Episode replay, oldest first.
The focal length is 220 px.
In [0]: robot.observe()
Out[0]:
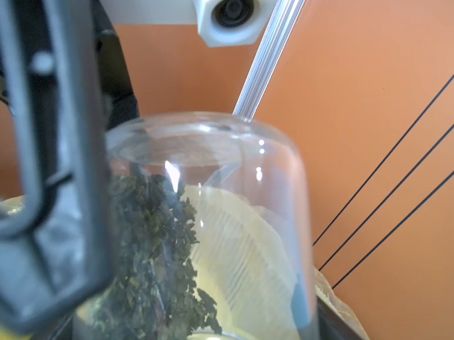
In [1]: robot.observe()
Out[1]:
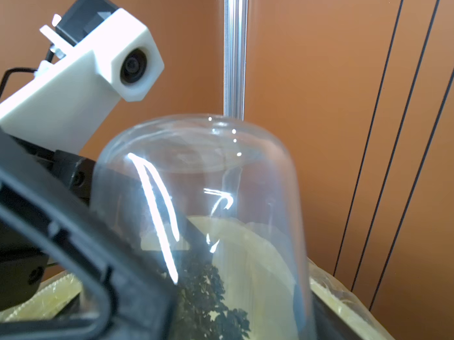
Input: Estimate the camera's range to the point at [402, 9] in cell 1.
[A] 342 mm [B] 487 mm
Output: A
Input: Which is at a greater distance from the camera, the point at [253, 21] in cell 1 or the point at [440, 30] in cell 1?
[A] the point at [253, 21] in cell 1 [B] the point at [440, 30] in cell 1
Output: A
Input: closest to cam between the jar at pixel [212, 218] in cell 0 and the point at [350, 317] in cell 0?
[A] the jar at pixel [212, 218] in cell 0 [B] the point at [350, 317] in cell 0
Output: A
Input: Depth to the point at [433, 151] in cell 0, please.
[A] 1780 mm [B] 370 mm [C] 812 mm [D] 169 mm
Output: B
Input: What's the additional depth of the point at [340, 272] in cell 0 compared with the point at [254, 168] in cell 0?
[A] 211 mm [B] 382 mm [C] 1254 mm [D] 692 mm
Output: B
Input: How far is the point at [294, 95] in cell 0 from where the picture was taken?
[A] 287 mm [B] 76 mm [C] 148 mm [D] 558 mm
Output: D
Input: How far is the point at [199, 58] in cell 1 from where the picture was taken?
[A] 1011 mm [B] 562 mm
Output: B
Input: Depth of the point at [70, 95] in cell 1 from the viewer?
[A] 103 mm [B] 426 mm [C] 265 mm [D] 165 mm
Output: A
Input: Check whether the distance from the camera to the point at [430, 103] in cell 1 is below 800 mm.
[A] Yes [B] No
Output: A
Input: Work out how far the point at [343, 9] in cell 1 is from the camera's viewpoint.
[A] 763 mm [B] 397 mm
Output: B
